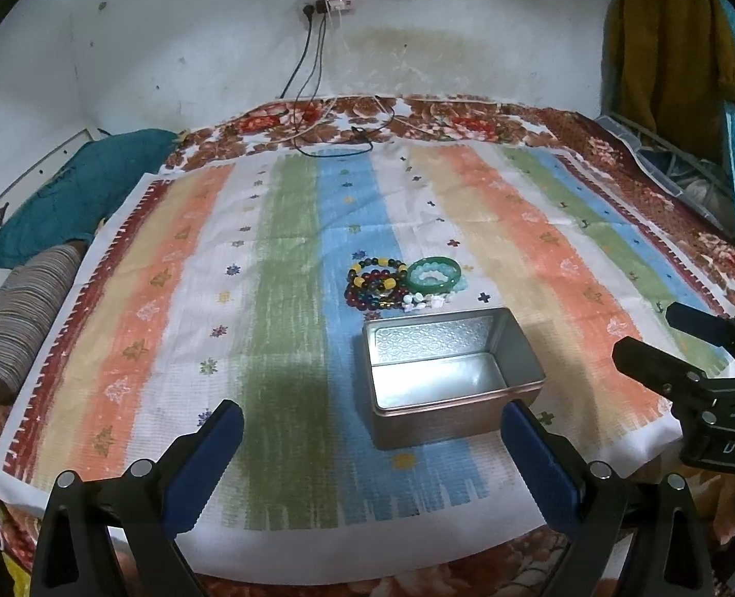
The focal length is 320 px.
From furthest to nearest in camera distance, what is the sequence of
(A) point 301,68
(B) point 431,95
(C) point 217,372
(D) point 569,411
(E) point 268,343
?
(B) point 431,95, (A) point 301,68, (E) point 268,343, (C) point 217,372, (D) point 569,411

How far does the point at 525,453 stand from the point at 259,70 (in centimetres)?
117.6

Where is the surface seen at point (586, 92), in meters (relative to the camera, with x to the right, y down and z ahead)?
(0.936, -0.914, 0.906)

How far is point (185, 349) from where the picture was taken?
1.080 ft

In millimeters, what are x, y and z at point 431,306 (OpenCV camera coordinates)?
(78, 9, 380)

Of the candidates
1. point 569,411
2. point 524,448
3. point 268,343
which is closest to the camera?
point 524,448

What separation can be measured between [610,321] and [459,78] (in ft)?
3.286

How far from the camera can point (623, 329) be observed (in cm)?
33.6

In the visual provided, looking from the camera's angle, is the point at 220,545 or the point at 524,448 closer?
the point at 524,448

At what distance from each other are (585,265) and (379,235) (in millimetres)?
350

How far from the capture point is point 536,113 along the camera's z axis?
0.936 m

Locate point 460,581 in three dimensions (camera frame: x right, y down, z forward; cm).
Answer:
(6.9, 20.9, 15.7)

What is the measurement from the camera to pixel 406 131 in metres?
0.839

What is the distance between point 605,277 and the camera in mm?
416

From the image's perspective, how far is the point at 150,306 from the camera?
1.260 feet

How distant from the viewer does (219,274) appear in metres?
0.426

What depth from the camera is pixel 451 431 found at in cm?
24.3

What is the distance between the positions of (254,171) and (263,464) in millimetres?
662

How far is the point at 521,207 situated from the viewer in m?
0.554

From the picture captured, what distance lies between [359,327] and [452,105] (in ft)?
3.140

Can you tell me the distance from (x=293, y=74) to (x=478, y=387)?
3.535ft

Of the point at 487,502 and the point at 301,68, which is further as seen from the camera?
the point at 301,68

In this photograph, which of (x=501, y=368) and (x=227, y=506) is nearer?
(x=227, y=506)
